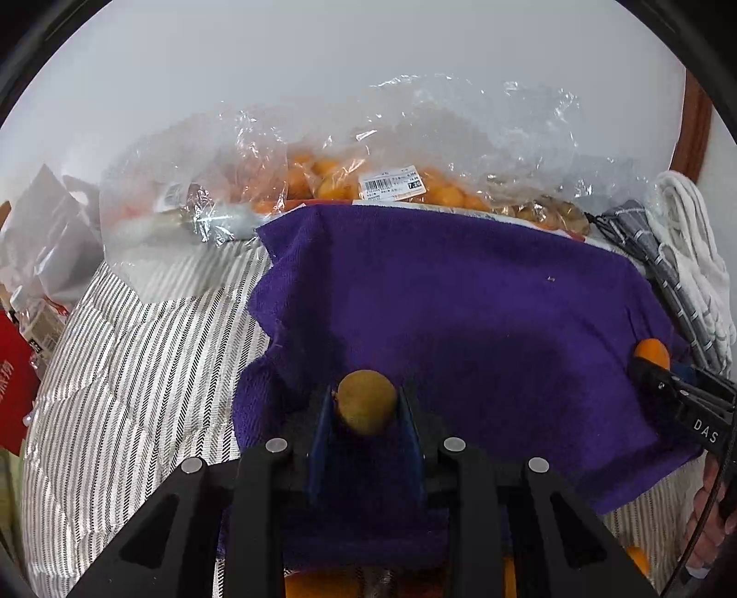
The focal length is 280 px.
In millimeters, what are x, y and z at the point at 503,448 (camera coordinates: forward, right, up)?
(119, 70, -65)

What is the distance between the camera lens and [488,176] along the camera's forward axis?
242mm

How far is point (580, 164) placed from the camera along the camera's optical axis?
0.213 meters

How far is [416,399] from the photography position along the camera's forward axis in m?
0.101

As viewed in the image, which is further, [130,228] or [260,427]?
[130,228]

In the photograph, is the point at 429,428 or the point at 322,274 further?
the point at 322,274

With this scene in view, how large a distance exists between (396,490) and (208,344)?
135mm

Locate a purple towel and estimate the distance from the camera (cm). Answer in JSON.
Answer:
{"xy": [460, 313], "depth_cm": 17.4}

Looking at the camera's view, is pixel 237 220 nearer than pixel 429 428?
No

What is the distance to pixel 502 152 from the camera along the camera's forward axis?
0.784 feet

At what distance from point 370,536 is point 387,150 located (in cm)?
29.5

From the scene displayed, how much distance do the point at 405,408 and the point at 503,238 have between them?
6.68 inches

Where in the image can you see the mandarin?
(651,352)

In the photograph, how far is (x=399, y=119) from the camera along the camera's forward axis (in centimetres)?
23.6

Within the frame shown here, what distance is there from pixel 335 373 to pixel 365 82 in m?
0.300

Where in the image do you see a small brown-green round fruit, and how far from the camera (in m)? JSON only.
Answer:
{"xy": [366, 408], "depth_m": 0.105}

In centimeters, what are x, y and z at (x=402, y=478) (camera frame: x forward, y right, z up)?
(11.1, 1.7, -7.1)

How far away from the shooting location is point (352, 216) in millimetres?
189

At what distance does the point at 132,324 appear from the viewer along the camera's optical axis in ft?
0.531

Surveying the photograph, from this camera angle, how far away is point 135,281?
12.9 cm
